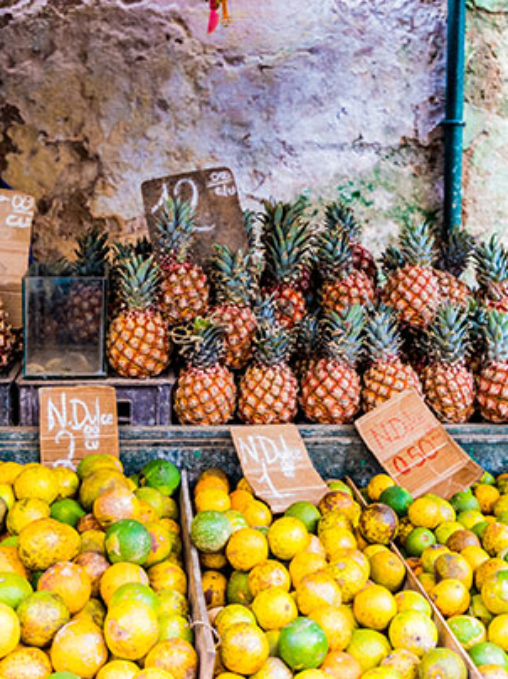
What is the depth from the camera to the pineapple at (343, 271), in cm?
366.6
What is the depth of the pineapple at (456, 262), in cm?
389.4
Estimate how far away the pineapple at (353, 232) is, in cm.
375.8
